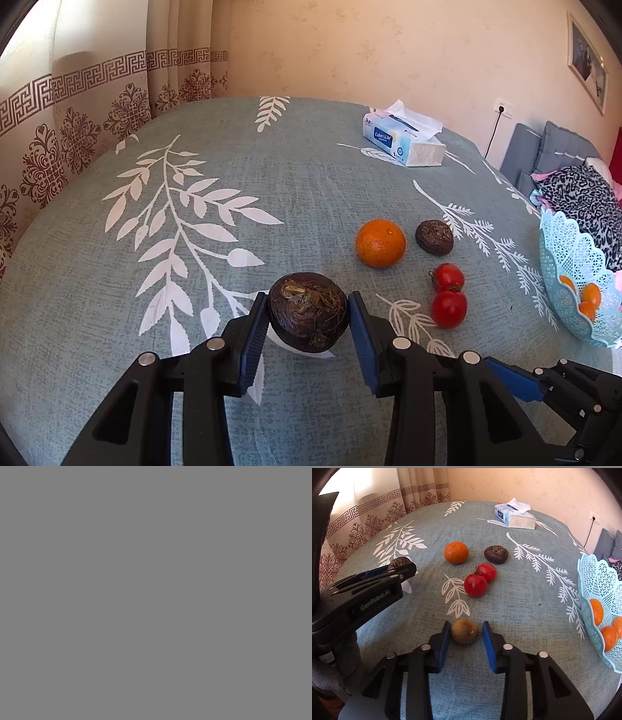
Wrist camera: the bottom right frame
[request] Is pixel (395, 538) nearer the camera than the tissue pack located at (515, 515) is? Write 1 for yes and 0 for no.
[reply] 0
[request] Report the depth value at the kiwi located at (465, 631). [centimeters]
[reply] 10.6 cm
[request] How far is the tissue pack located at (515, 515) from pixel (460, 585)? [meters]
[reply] 0.261 m
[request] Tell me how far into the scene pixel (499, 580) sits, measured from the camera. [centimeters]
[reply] 16.9 cm
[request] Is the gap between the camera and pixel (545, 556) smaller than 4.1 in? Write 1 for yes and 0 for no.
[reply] 0
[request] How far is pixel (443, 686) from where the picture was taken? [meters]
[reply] 0.089 m
